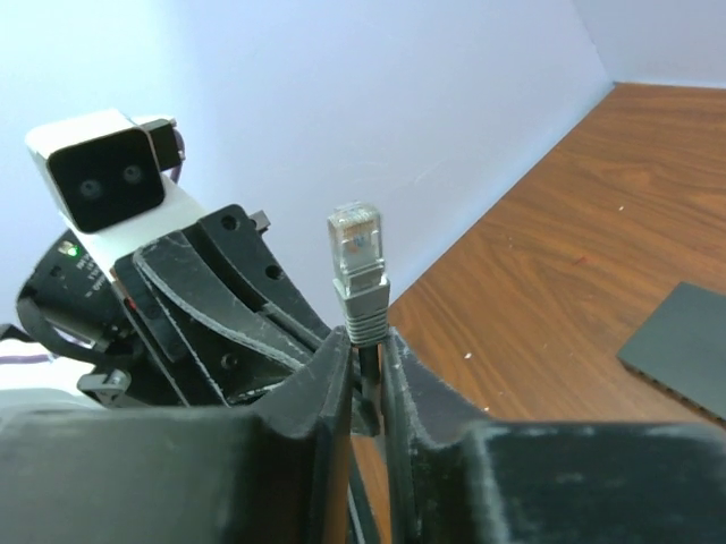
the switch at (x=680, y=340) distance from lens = 405 millimetres
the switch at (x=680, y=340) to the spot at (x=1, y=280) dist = 837 millimetres
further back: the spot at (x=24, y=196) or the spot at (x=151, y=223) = The spot at (x=24, y=196)
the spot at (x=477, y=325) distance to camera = 629 millimetres
